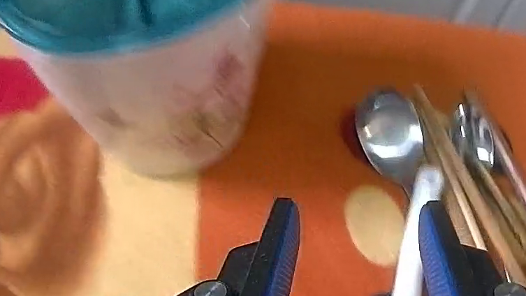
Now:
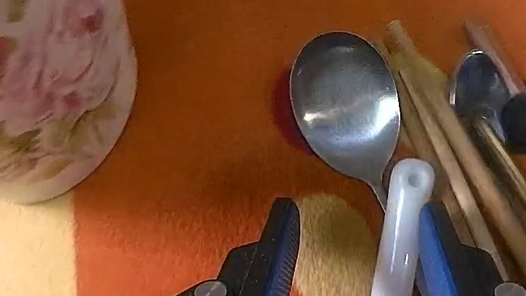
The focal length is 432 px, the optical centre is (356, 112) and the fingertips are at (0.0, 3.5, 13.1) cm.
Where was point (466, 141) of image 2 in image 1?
[462, 162]
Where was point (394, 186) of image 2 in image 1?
[418, 183]
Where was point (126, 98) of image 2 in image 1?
[242, 112]
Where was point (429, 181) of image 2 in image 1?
[439, 184]
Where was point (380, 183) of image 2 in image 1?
[409, 184]
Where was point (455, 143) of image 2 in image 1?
[455, 162]
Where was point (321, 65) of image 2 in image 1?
[378, 106]
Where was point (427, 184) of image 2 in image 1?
[438, 186]
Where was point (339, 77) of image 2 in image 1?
[388, 113]
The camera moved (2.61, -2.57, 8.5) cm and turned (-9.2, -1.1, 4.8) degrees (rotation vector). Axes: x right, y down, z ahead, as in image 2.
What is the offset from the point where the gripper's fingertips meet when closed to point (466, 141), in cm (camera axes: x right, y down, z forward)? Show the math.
In image 1: (462, 162)
Lens distortion: small
Without the rotation = (462, 162) rotated by (9.2, 1.1, -4.8) degrees = (471, 83)
Disparity in y = 83 - 141 = -58 px
Pixels from centre = 83 - 112 = -29 px
Depth = (focal length * move down - pixels from centre * move ahead) / disparity = (432 * (-2.57) - (-29) * 8.5) / (-58) = (-1110.24 - (-246.5)) / (-58) = -863.74 / (-58) = 14.9 cm
Right of the camera = (x - centre x) * depth / focal length = (466 - 356) * 14.9 / 432 = 3.8 cm
Down from the camera = (y - centre y) * depth / focal length = (141 - 112) * 14.9 / 432 = 1.0 cm
Offset = (right, down, depth) - fingertips = (3.8, 1.0, 14.9) - (0.0, 3.5, 13.1) = (3.8, -2.5, 1.8) cm
Between the fingers? no
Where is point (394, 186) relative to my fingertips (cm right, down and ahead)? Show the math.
In image 1: (418, 183)
Lens distortion: small
Without the rotation = (418, 183) rotated by (9.2, 1.1, -4.8) degrees = (428, 107)
Disparity in y = 107 - 186 = -79 px
Pixels from centre = 107 - 112 = -5 px
Depth = (focal length * move down - pixels from centre * move ahead) / disparity = (432 * (-2.57) - (-5) * 8.5) / (-79) = (-1110.24 - (-42.5)) / (-79) = -1067.74 / (-79) = 13.5 cm
Right of the camera = (x - centre x) * depth / focal length = (394 - 356) * 13.5 / 432 = 1.2 cm
Down from the camera = (y - centre y) * depth / focal length = (186 - 112) * 13.5 / 432 = 2.3 cm
Offset = (right, down, depth) - fingertips = (1.2, 2.3, 13.5) - (0.0, 3.5, 13.1) = (1.2, -1.2, 0.4) cm
Between the fingers? maybe
